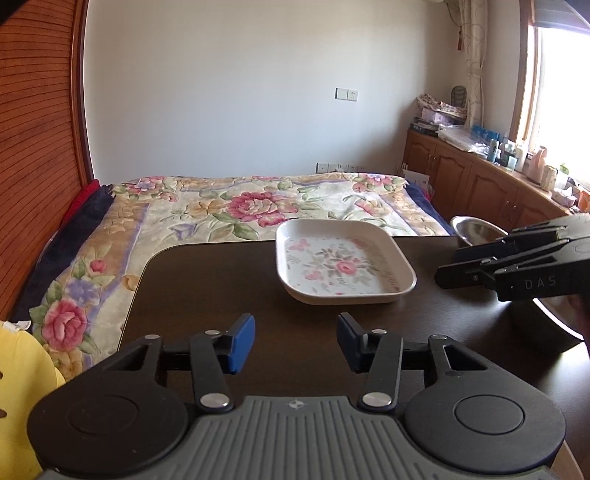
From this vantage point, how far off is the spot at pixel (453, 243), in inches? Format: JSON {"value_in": 15.1}
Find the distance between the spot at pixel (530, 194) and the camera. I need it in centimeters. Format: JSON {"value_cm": 101.2}
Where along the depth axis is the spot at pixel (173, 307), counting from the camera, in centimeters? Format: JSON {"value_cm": 24.0}
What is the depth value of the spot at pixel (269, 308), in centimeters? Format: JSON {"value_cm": 25.3}
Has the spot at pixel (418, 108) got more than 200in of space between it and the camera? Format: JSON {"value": false}
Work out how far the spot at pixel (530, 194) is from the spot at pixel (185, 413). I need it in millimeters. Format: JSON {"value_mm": 1587}
